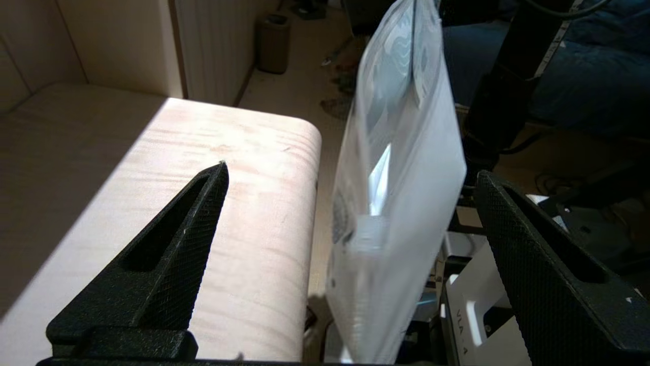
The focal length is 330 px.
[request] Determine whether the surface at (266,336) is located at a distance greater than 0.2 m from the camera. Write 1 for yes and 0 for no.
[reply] 1
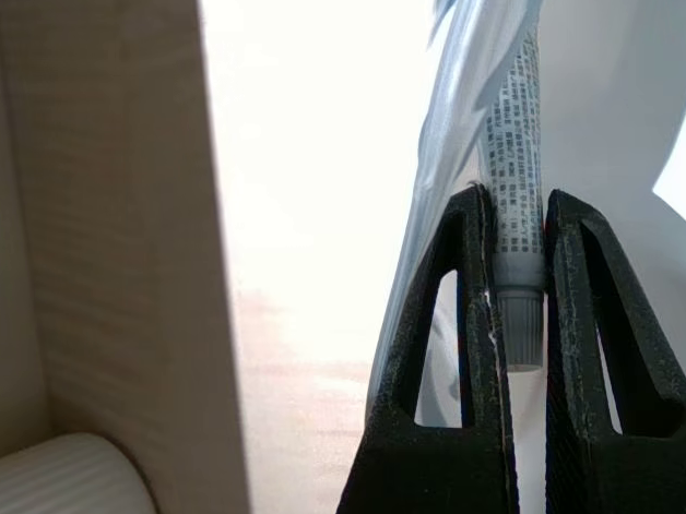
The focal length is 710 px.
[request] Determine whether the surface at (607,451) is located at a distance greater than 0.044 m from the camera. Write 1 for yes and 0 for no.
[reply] 1
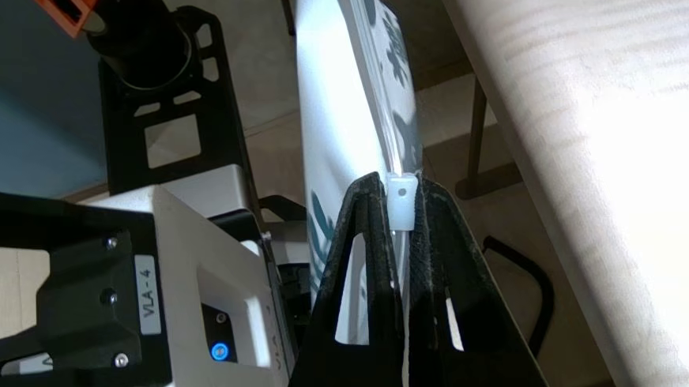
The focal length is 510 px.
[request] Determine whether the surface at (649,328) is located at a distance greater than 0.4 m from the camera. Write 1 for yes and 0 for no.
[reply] 0
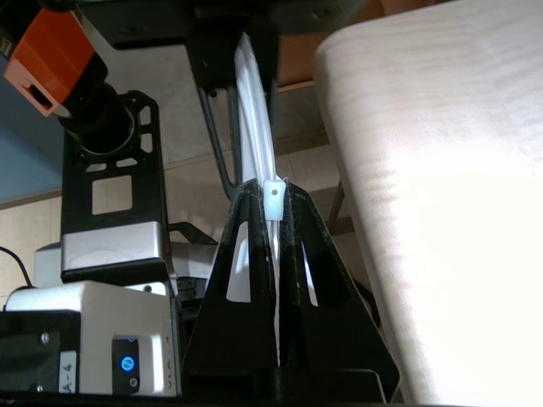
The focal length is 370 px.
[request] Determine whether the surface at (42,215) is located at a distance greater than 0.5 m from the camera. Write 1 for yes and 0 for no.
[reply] 1
